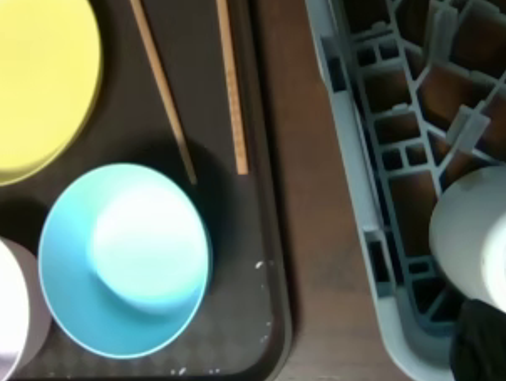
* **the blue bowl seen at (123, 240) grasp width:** 112 mm
